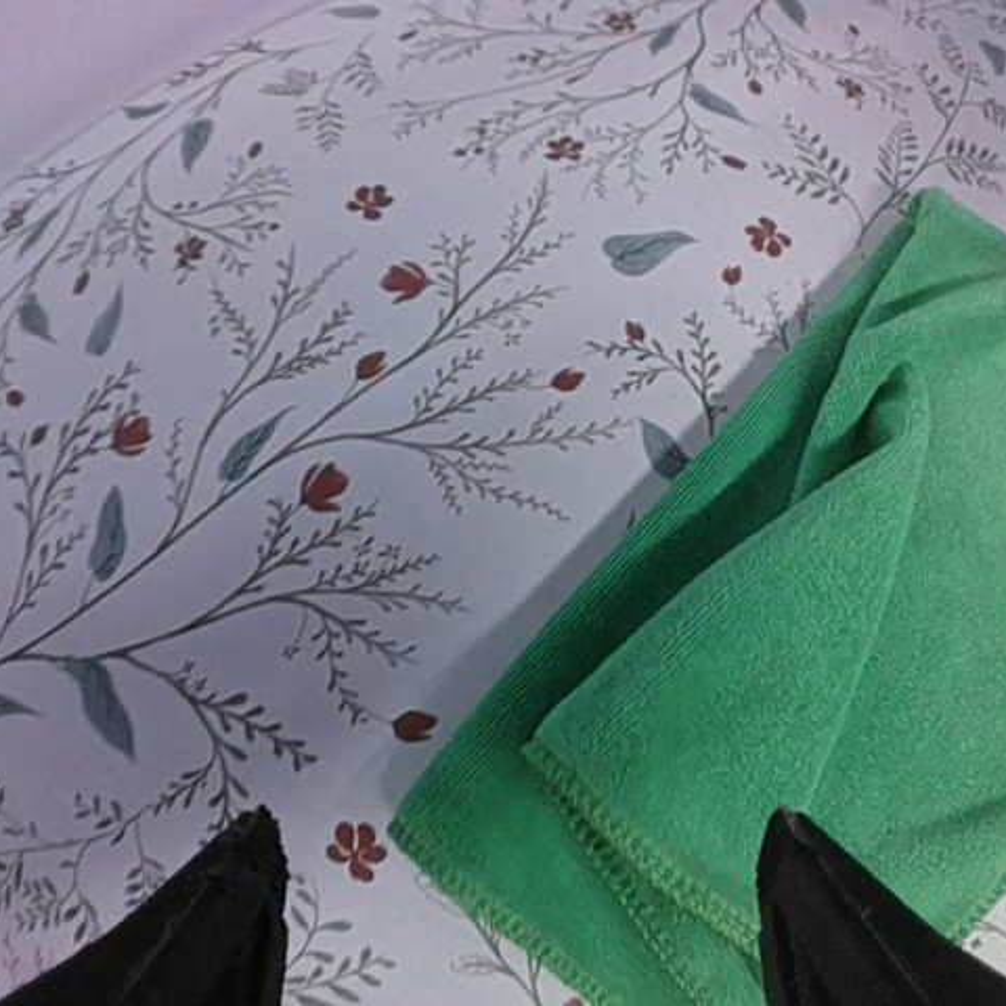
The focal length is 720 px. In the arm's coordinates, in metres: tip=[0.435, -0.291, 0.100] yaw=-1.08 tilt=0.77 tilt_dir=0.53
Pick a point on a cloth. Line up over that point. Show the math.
Cloth: at (206, 942)
Where the gripper would land: (533, 798)
Error right in the image ≈ -0.035 m
Error up in the image ≈ -0.008 m
Image right, in the arm's axes = (cos(yaw), sin(yaw)) = (cos(-1.08), sin(-1.08)) = (0.471, -0.882)
Image up, in the arm's axes = (-sin(yaw), cos(yaw)) = (0.882, 0.471)
Move = error right × image right + error up × image up = -0.035 × (0.471, -0.882) + (-0.008) × (0.882, 0.471) = (-0.024, 0.027) m
Goal = tip + move = (0.435, -0.291) + (-0.024, 0.027) = (0.411, -0.264) m
Distance to move = √((-0.024)² + 0.027²) = 0.036 m
Lined up already (within 0.02 m)? 0.036 ≥ 0.02, so no
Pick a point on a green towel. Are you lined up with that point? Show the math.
Green towel: at (877, 619)
Where the gripper would land: (533, 798)
Error right in the image ≈ 0.085 m
Error up in the image ≈ 0.041 m
Image right, in the arm's axes = (cos(yaw), sin(yaw)) = (cos(-1.08), sin(-1.08)) = (0.471, -0.882)
Image up, in the arm's axes = (-sin(yaw), cos(yaw)) = (0.882, 0.471)
Move = error right × image right + error up × image up = 0.085 × (0.471, -0.882) + 0.041 × (0.882, 0.471) = (0.076, -0.056) m
Goal = tip + move = (0.435, -0.291) + (0.076, -0.056) = (0.511, -0.347) m
Distance to move = √(0.076² + (-0.056)²) = 0.094 m
Lined up (within 0.02 m)? 0.094 ≥ 0.02, so no
